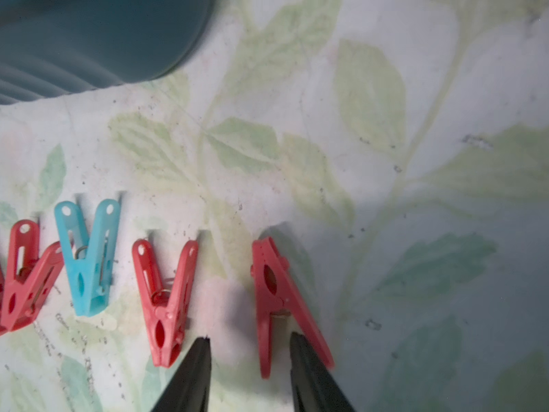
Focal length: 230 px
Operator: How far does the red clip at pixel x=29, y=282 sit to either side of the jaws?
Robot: It comes to 11.4 cm to the left.
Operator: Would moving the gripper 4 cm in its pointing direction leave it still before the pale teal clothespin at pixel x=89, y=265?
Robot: nope
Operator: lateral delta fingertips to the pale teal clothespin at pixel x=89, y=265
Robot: For the pale teal clothespin at pixel x=89, y=265: 7.7 cm to the left.
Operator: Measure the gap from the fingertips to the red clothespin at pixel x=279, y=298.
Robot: roughly 2.3 cm
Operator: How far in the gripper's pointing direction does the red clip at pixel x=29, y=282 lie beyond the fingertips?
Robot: Something like 3.0 cm.
